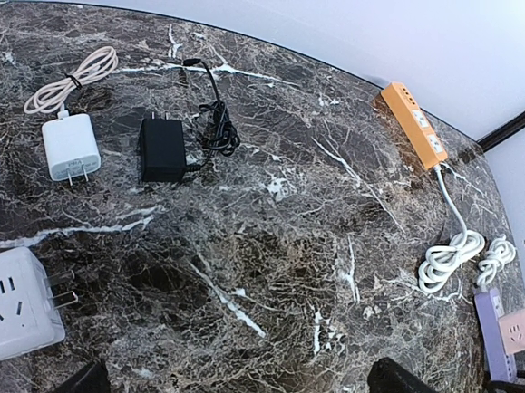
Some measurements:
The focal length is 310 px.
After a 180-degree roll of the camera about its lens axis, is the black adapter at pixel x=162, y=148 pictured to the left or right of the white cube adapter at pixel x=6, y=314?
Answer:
Left
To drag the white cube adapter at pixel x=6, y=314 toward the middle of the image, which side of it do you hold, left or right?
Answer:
Right
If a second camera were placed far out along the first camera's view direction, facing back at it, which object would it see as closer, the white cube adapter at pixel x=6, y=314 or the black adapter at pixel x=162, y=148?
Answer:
The black adapter
